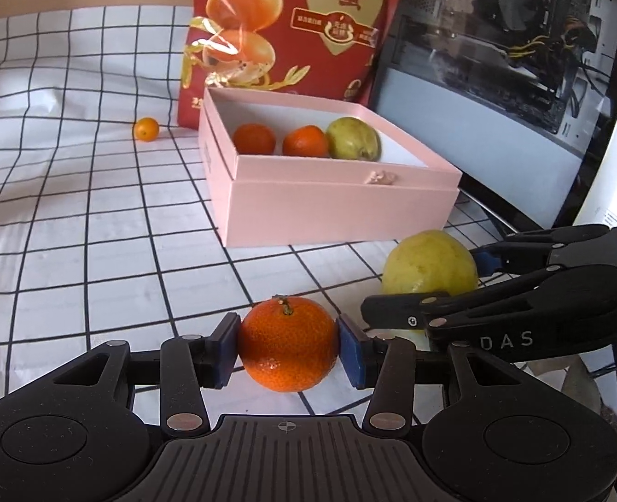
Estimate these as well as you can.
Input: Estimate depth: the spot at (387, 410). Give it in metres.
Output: 0.067
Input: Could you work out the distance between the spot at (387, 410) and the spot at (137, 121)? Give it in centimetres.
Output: 42.2
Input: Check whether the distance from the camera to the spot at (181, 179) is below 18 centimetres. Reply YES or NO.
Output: NO
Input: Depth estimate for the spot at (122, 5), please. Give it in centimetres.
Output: 31.2
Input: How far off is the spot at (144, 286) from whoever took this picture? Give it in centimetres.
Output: 18.9
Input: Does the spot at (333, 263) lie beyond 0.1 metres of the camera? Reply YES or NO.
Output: YES
